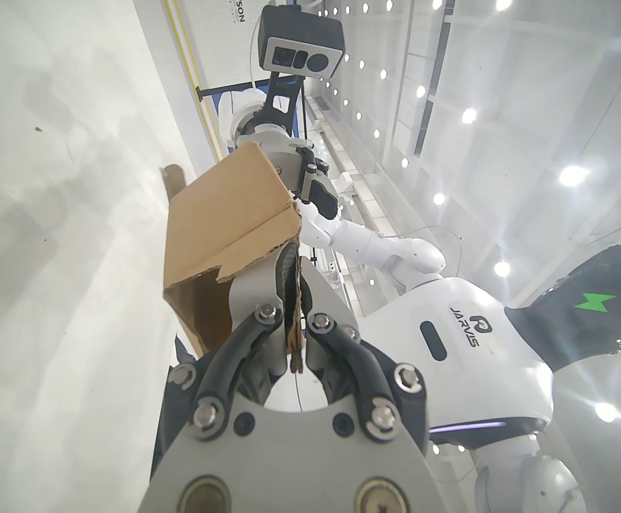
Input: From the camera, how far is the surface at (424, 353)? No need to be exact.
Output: 0.39 meters
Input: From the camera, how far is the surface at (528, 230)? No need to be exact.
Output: 3.31 meters
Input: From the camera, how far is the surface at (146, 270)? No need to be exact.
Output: 0.35 meters
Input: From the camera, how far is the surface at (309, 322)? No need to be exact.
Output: 0.09 meters
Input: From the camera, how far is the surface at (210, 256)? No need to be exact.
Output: 0.11 meters
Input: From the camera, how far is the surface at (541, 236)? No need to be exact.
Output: 3.16 meters
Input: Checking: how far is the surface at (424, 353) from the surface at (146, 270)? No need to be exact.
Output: 0.47 meters
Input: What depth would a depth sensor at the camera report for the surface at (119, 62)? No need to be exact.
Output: 0.32 meters
